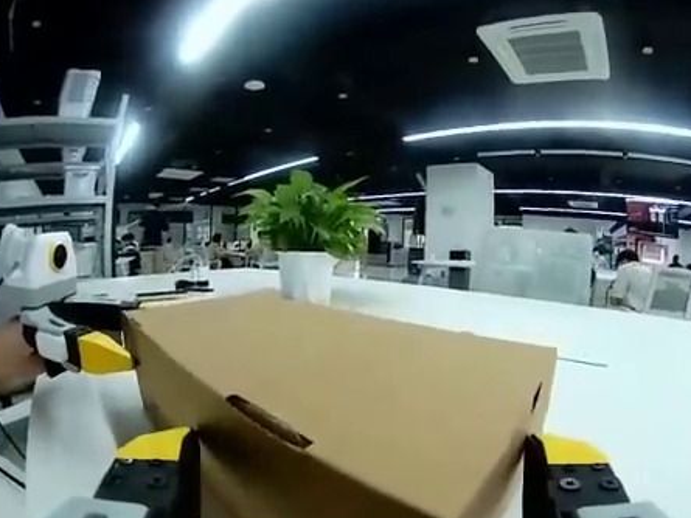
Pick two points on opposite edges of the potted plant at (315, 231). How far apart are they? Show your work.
Real size ≈ 26.2 cm
Edge pixels: (277, 251), (368, 204)
Apparent size = sqrt((368 - 277)^2 + (251 - 204)^2) = 102 px
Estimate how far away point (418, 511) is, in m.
0.06
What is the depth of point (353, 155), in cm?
495.1
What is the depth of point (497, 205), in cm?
535.4
